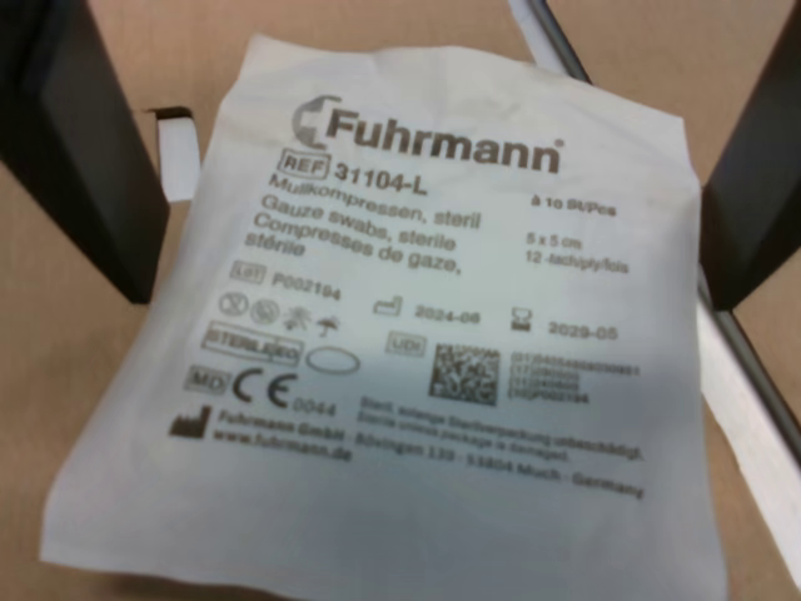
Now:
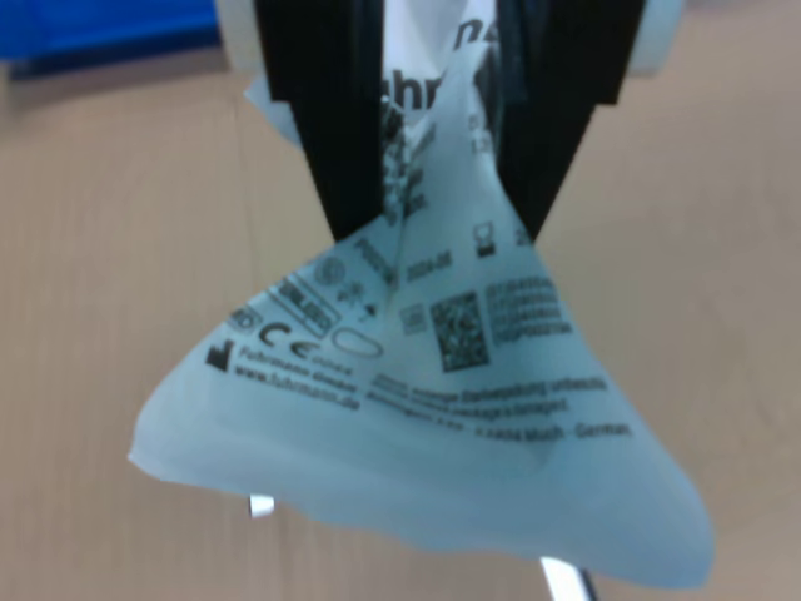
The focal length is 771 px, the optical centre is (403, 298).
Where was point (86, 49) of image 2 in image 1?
out of view
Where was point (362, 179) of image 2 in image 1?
moved
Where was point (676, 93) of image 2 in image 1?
out of view
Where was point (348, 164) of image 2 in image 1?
moved
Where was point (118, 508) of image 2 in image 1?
out of view
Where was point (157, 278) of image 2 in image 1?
out of view
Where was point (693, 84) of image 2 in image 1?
out of view
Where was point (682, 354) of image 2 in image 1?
out of view
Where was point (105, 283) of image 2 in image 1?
out of view
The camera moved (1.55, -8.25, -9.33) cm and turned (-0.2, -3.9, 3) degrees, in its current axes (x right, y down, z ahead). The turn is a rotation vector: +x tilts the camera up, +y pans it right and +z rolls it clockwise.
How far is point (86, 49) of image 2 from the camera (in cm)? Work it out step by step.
Match in image 1: out of view, so can't triangulate
Estimated depth: about 37.2 cm
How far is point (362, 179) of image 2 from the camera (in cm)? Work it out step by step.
Match in image 1: it moved, so can't triangulate
Estimated depth: about 10.5 cm
